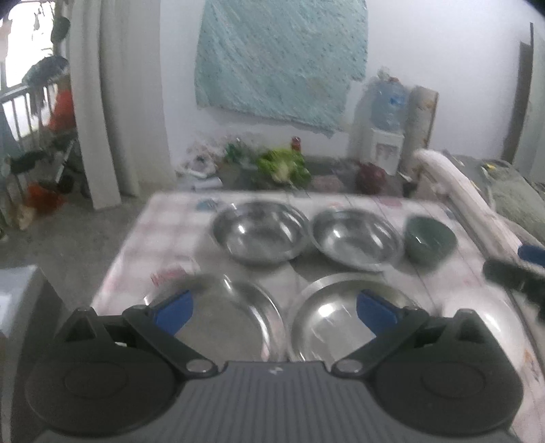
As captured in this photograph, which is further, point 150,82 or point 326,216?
point 150,82

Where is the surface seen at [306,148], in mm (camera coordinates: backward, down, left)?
(-2124, -734, -286)

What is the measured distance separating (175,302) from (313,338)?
9.16 inches

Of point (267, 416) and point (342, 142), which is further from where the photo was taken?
point (342, 142)

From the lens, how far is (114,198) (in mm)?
1430

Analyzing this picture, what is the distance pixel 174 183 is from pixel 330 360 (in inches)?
67.26

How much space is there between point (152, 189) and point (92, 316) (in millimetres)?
1769

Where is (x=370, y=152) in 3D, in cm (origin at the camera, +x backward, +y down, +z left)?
(-188.1, -64.7, -78.1)

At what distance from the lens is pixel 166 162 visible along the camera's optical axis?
1650mm

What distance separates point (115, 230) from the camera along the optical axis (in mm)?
1241

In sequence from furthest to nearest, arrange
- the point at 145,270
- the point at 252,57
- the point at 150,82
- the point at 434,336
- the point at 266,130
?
1. the point at 266,130
2. the point at 252,57
3. the point at 150,82
4. the point at 145,270
5. the point at 434,336

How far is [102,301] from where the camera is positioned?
0.325m

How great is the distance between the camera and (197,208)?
0.545 meters

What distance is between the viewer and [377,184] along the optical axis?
0.710 metres

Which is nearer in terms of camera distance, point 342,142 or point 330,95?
point 330,95

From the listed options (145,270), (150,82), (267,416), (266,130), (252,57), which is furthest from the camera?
(266,130)

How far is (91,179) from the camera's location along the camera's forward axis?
127.8 centimetres

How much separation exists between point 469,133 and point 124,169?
114.81 inches

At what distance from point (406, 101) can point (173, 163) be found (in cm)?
184.8

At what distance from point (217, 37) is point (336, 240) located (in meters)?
2.017

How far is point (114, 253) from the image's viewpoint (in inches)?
43.01

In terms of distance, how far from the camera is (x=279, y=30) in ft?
5.029

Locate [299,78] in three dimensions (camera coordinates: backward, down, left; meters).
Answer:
(-1.767, -1.237, -0.212)
